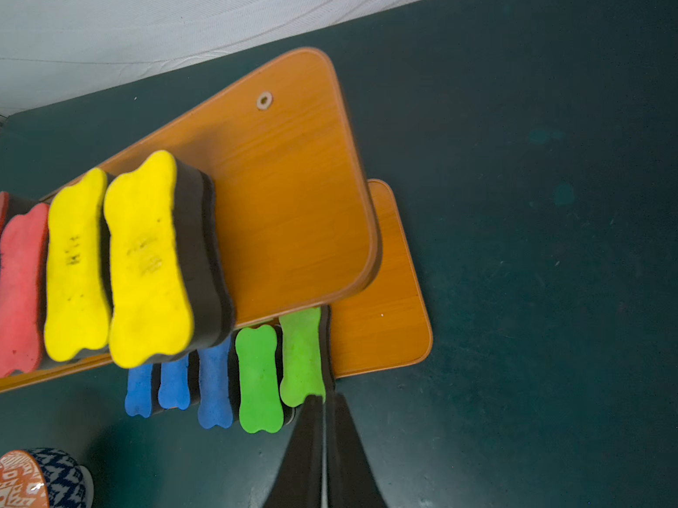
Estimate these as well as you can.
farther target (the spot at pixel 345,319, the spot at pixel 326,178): the spot at pixel 345,319
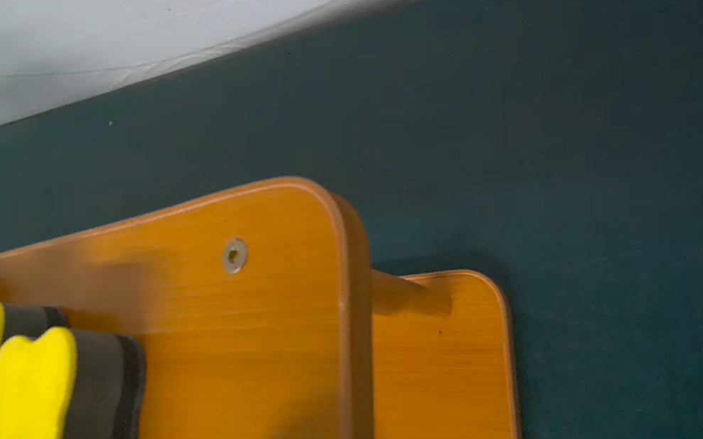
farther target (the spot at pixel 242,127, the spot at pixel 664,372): the spot at pixel 242,127
